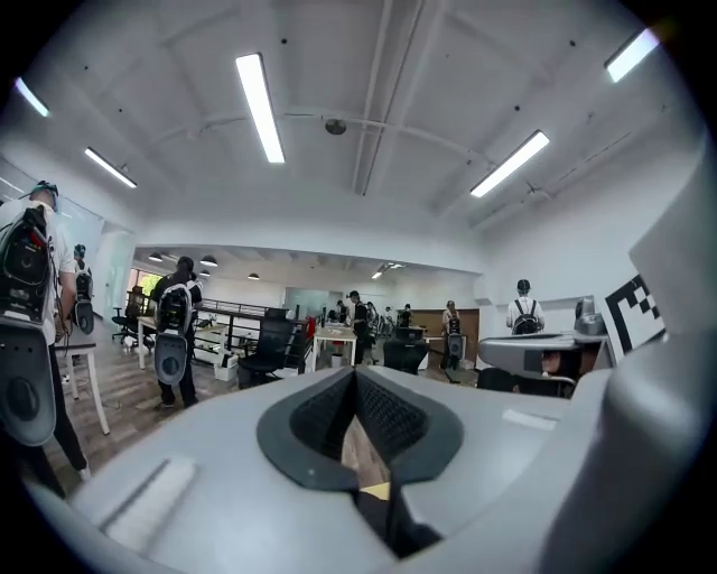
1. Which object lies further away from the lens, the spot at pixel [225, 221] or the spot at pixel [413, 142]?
spot at pixel [225, 221]
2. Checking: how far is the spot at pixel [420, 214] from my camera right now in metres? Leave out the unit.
3.23
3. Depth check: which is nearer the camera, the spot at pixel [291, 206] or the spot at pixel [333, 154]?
spot at pixel [333, 154]
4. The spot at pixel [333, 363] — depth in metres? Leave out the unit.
3.50
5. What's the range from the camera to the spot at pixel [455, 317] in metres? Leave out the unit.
3.36
